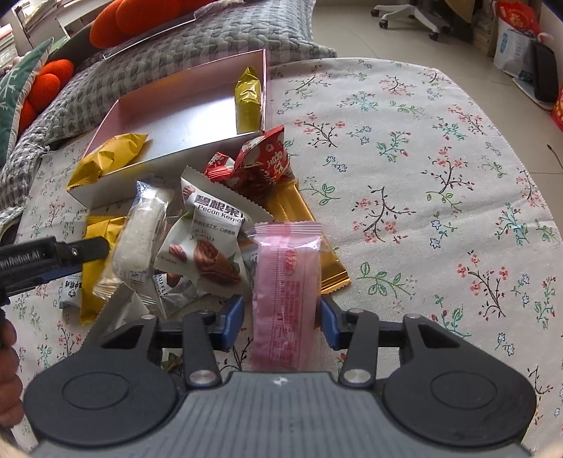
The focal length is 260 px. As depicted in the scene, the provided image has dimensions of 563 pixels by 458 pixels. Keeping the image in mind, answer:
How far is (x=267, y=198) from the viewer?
8.61 inches

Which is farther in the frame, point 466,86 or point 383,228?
point 466,86

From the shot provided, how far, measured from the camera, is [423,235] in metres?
0.19

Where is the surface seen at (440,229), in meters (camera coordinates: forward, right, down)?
(0.190, 0.136, -0.009)

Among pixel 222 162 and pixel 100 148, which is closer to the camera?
pixel 222 162

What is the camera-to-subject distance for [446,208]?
0.20m

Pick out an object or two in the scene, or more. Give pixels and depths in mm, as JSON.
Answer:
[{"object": "pecan packet", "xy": [208, 240], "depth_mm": 169}, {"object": "pink packet", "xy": [287, 292], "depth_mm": 122}, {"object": "white rice bar", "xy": [141, 232], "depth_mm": 191}, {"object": "gold bar", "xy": [291, 204], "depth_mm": 209}]

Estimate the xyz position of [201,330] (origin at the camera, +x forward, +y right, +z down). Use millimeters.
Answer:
(80, -25, 30)

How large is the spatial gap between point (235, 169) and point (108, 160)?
0.17 meters

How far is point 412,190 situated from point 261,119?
14.8cm

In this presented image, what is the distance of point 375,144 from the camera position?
0.24 m

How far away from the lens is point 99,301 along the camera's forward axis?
17.9 cm

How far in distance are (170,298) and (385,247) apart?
16.9 cm

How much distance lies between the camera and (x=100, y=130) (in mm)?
299

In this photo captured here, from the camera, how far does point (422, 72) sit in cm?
30.2

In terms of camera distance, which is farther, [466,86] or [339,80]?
[466,86]

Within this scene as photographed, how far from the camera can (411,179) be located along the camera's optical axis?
8.52 inches

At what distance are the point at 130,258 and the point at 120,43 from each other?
55.5 centimetres
